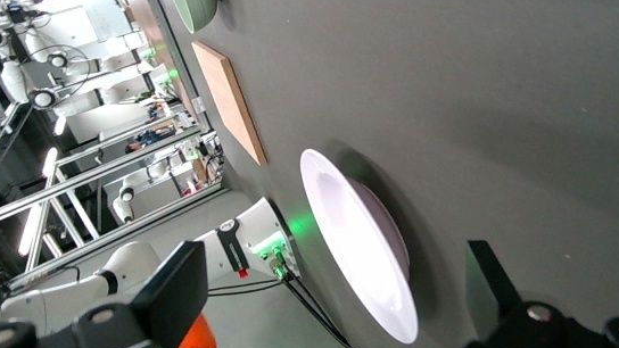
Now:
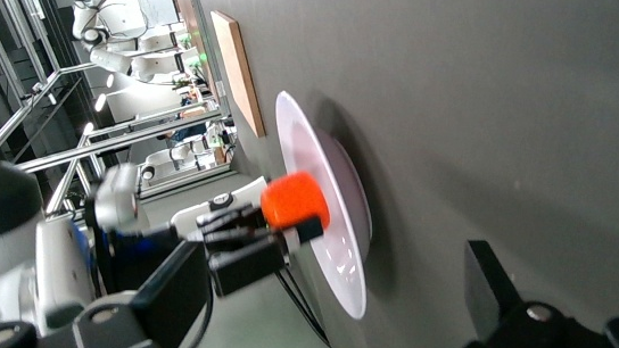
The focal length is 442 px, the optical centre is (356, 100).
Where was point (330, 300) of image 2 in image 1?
[355, 315]
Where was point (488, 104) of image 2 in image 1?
[542, 197]
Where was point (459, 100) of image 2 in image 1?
[511, 187]
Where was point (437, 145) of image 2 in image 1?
[488, 215]
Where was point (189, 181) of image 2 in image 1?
[180, 206]
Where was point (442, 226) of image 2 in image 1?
hidden
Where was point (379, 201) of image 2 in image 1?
[419, 245]
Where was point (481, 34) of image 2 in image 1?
[535, 147]
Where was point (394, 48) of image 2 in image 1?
[439, 133]
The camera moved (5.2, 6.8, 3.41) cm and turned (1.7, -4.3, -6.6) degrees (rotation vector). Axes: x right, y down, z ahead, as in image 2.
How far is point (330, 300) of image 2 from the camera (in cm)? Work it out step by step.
Match in image 1: (355, 315)
Lens distortion: small
Corrected for the turn = (355, 315) rotated by (-1.7, 4.3, 6.6) degrees = (362, 332)
Disparity in x = 362 - 330 = 32 px
Pixels from centre = 362 - 356 = 6 px
Depth = (focal length · move right - pixels from centre · move ahead) / disparity = (442 · 5.2 - 6 · 3.41) / 32 = (2298.4 - 20.46) / 32 = 2277.94 / 32 = 71.2 cm
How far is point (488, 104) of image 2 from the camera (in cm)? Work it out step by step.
Match in image 1: (542, 197)
Lens distortion: small
Corrected for the turn = (542, 197) rotated by (-1.7, 4.3, 6.6) degrees = (570, 238)
Disparity in y = 238 - 104 = 134 px
Pixels from centre = 238 - 100 = 138 px
Depth = (focal length · move down - pixels from centre · move ahead) / disparity = (442 · 6.8 - 138 · 3.41) / 134 = (3005.6 - 470.58) / 134 = 2535.02 / 134 = 18.9 cm
